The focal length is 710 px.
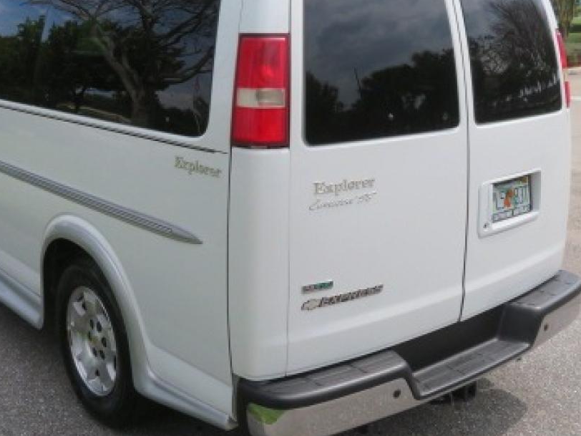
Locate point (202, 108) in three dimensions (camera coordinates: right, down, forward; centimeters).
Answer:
(-31, -38, 243)

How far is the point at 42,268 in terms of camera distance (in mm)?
3454

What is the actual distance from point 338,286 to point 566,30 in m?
28.1

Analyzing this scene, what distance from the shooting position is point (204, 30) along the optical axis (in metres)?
2.46

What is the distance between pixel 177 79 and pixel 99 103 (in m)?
0.55

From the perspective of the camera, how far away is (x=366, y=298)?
263 cm

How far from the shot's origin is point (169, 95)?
8.50 feet

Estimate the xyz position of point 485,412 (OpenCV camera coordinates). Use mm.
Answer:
(911, 908, 3512)

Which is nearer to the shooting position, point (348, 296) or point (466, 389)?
point (348, 296)

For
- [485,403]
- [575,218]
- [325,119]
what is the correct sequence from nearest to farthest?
1. [325,119]
2. [485,403]
3. [575,218]

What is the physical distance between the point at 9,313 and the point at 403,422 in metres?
2.54

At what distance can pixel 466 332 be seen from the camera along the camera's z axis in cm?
310

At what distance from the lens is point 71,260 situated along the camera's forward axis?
337cm

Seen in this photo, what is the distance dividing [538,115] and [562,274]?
848mm

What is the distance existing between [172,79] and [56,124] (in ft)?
2.92

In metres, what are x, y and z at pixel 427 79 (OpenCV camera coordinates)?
(0.52, -0.53, 2.71)

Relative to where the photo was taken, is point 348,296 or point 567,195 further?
point 567,195

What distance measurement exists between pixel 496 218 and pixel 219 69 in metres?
1.40

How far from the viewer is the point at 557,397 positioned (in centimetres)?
366

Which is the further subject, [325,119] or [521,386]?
[521,386]

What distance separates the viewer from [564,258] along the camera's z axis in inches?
229

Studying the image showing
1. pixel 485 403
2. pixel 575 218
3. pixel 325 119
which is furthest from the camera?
pixel 575 218

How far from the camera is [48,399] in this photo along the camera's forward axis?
3453 mm
